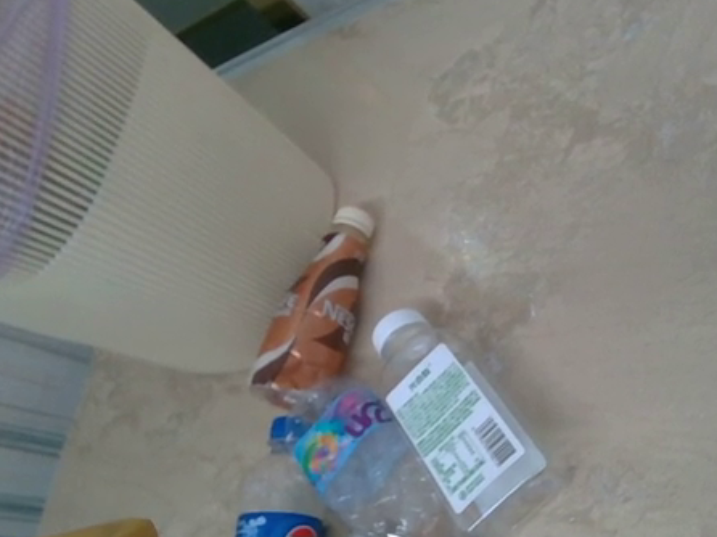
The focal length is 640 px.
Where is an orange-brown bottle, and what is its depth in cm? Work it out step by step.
Location: (312, 315)
Opposite edges: (288, 293), (356, 320)
Size in pixels = √((356 - 288)² + (320 - 293)²) = 73 px
Actual size ≈ 5.4 cm
Distance = focal length × actual size / size in pixels = 640 × 5.4 / 73 = 47.3 cm
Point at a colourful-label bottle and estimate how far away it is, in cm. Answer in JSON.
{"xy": [354, 462], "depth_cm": 38.9}
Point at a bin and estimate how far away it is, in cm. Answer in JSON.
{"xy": [150, 230], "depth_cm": 40.3}
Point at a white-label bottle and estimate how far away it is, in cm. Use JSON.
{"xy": [450, 420], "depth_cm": 36.8}
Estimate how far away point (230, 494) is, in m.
0.512
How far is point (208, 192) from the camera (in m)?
0.433
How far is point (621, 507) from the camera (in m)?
0.338
